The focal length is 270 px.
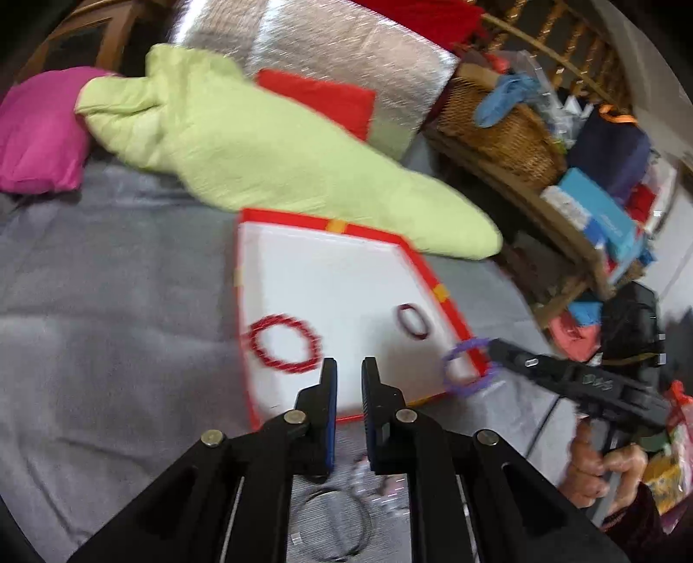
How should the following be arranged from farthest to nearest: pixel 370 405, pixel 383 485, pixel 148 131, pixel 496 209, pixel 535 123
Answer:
pixel 496 209 → pixel 535 123 → pixel 148 131 → pixel 383 485 → pixel 370 405

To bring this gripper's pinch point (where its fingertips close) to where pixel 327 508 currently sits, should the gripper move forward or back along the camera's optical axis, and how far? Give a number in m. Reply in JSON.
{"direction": "forward", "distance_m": 0.019}

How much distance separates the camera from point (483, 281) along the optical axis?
542 millimetres

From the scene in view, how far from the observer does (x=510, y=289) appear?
0.586 m

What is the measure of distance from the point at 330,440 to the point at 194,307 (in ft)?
0.681

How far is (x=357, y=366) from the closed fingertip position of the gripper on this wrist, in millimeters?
122

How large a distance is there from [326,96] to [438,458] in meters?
0.935

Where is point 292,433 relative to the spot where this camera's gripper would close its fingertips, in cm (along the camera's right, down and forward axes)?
(-1.6, 0.7, -5.8)

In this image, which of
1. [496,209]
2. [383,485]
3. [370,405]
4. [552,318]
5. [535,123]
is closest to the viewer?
[370,405]

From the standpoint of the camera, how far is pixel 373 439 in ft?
0.251

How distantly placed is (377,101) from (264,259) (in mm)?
844

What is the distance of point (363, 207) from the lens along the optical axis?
1.357 feet

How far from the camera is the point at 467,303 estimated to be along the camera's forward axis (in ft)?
1.450

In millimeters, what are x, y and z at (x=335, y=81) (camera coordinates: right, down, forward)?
(-35, -740, 690)

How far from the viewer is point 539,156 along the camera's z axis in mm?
570

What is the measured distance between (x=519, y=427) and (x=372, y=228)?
1.200 ft

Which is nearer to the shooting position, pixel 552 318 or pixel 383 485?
pixel 383 485

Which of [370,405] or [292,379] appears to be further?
[292,379]

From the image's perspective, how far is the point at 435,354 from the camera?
301mm

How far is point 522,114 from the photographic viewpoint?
0.488m

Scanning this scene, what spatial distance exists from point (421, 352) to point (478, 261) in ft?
1.423

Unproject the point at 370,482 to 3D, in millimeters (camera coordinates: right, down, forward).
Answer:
(19, 147, 174)

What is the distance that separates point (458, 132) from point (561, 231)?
44.9 cm

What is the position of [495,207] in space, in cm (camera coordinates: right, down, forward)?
(62.8, -38.1, 94.8)

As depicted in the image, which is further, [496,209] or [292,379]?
[496,209]

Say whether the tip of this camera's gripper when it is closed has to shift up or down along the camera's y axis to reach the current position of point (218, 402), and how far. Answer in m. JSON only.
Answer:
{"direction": "down", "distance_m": 0.046}

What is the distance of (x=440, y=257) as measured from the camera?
0.527 metres
